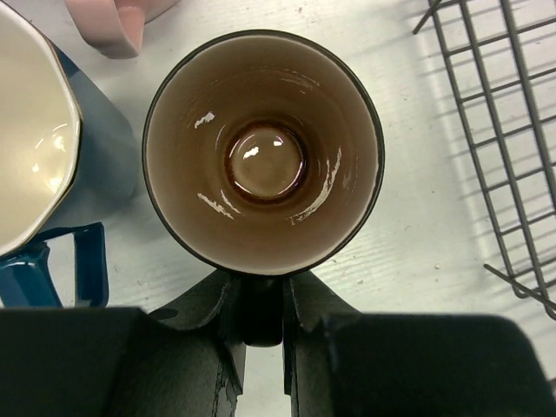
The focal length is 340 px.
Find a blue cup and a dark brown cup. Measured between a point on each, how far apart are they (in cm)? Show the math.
Blue cup: pixel (70, 151), depth ≈ 9.8 cm
Dark brown cup: pixel (263, 141), depth ≈ 14.4 cm
Offset across the image ≈ 5.5 cm
Depth offset = 14.4 - 9.8 = 4.6 cm
Straight-line distance = √(offset across the image² + depth offset²) = √(5.5² + 4.6²) = 7.2 cm
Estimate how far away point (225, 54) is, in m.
0.098
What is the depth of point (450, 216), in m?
0.237
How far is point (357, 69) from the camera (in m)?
0.224
